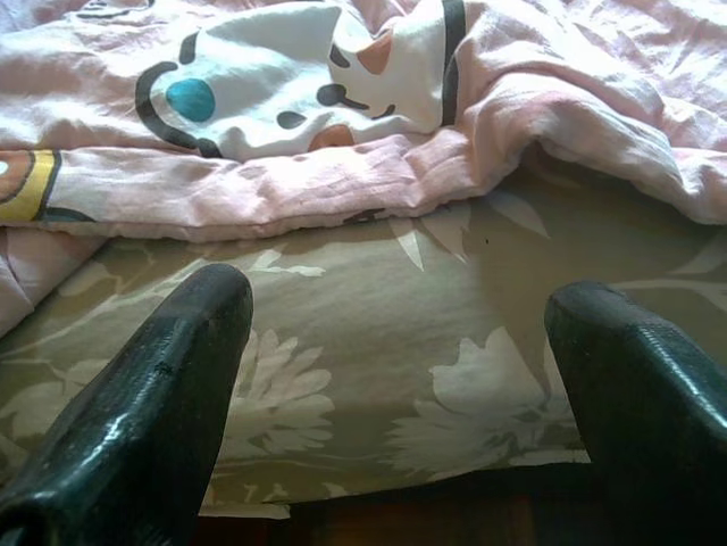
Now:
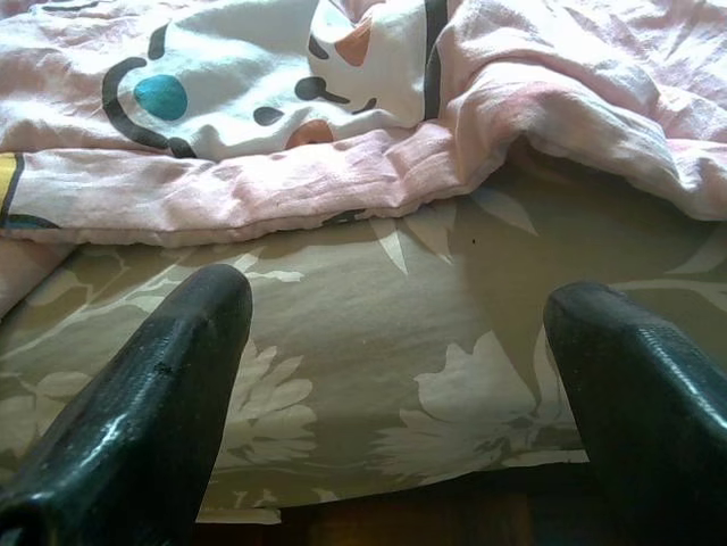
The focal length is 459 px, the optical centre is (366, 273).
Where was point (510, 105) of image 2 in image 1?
[525, 112]
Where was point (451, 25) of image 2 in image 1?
[469, 38]
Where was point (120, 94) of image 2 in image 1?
[153, 96]
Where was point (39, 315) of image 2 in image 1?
[70, 305]
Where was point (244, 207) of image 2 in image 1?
[269, 205]
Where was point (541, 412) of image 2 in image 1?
[550, 406]
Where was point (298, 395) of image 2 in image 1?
[316, 384]
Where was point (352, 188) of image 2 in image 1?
[372, 188]
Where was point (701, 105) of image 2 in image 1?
[703, 116]
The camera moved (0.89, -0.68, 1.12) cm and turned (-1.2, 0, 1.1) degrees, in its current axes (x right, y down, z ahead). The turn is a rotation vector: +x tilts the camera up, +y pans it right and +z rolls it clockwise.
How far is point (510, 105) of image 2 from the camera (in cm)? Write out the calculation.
Match in image 1: (525, 112)
Lens distortion: small
Corrected for the turn = (525, 112) rotated by (1.2, 0, -1.1) degrees = (523, 98)
Parallax in x = 523 − 510 = 13 px
Pixels from centre = 523 − 366 = 157 px
Depth = (focal length × move right − pixels from centre × move ahead) ÷ parallax = (459 × 0.89 − 157 × 1.12) ÷ 13 = (408.51 − 175.84) ÷ 13 = 232.67 ÷ 13 = 17.9 cm
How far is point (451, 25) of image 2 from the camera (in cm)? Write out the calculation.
Match in image 1: (469, 38)
Lens distortion: small
Corrected for the turn = (469, 38) rotated by (1.2, 0, -1.1) degrees = (465, 24)
Parallax in x = 465 − 451 = 14 px
Pixels from centre = 465 − 366 = 99 px
Depth = (focal length × move right − pixels from centre × move ahead) ÷ parallax = (459 × 0.89 − 99 × 1.12) ÷ 14 = (408.51 − 110.88) ÷ 14 = 297.63 ÷ 14 = 21.3 cm
